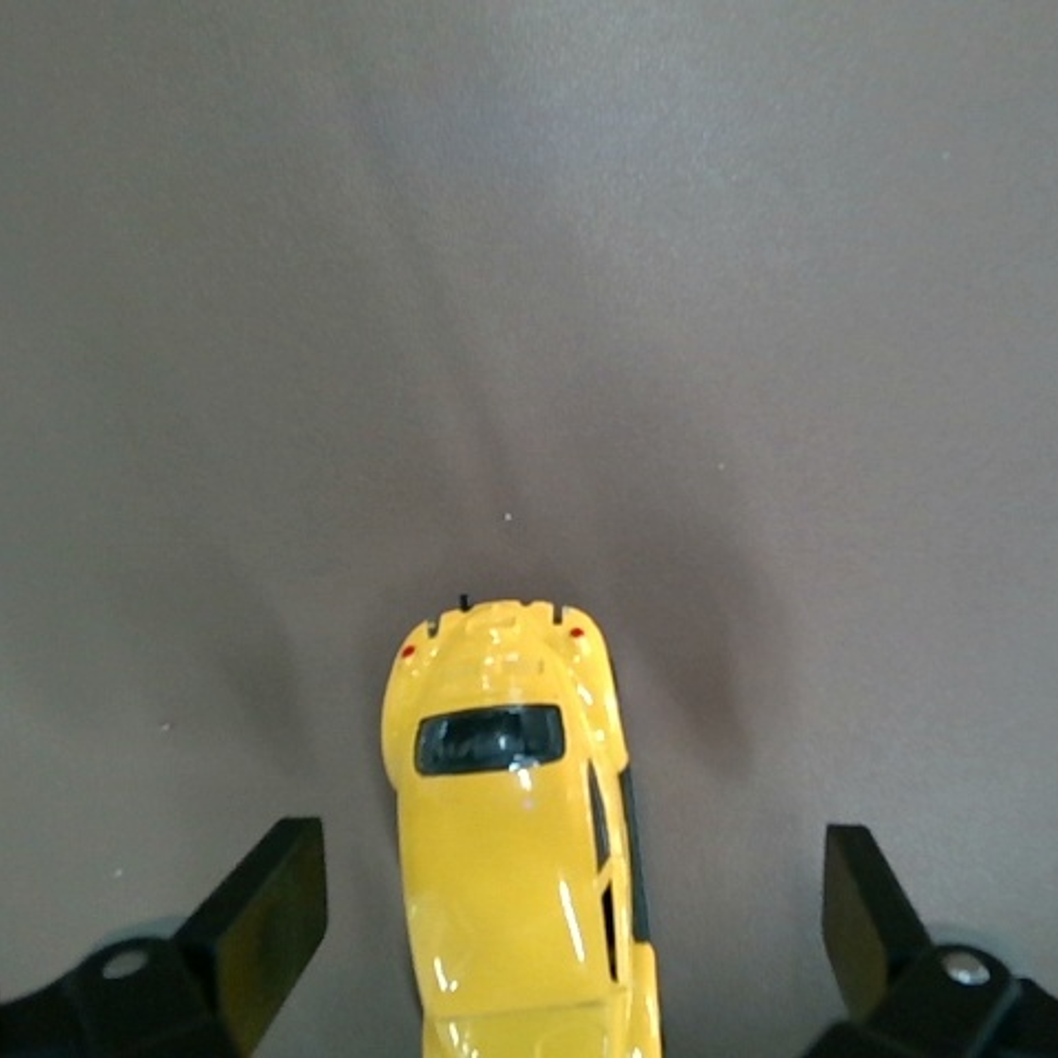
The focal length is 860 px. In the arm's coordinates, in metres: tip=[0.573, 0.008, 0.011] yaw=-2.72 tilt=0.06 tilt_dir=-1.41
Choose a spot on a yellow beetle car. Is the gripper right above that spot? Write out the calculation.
Yellow beetle car: pixel (503, 728)
Going straight down, the gripper lands at: (581, 842)
Gap right in the picture ≈ -0.012 m
Gap up in the picture ≈ 0.026 m
Picture right, in the arm's axes = (cos(yaw), sin(yaw)) = (cos(-2.72), sin(-2.72)) = (-0.912, -0.409)
Picture up, in the arm's axes = (-sin(yaw), cos(yaw)) = (0.409, -0.912)
Move = gap right × picture right + gap up × picture up = -0.012 × (-0.912, -0.409) + 0.026 × (0.409, -0.912) = (0.022, -0.019) m
New position = tip + move = (0.573, 0.008) + (0.022, -0.019) = (0.595, -0.011) m
Length of the move = √(0.022² + (-0.019)²) = 0.029 m
Lined up (within 0.02 m)? 0.029 ≥ 0.02, so no
